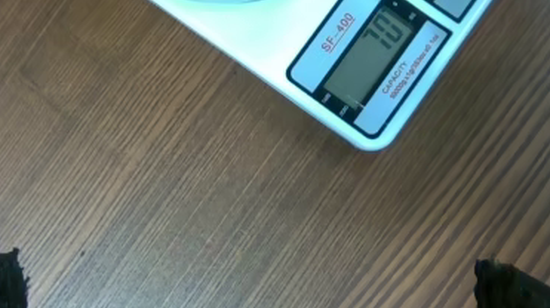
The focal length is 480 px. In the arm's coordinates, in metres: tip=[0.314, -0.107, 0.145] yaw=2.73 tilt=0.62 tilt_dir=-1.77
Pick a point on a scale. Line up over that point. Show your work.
Scale: at (343, 17)
Going straight down, the gripper lands at: (302, 225)
Gap right in the image ≈ 0.022 m
Gap up in the image ≈ 0.104 m
Image right, in the arm's axes = (cos(yaw), sin(yaw)) = (cos(2.73), sin(2.73)) = (-0.916, 0.400)
Image up, in the arm's axes = (-sin(yaw), cos(yaw)) = (-0.400, -0.916)
Move = gap right · image right + gap up · image up = 0.022 · (-0.916, 0.400) + 0.104 · (-0.400, -0.916) = (-0.062, -0.086) m
New position = tip + move = (0.314, -0.107) + (-0.062, -0.086) = (0.252, -0.193) m
Length of the move = √((-0.062)² + (-0.086)²) = 0.106 m
Lined up before moving (within 0.02 m)? 0.106 ≥ 0.02, so no
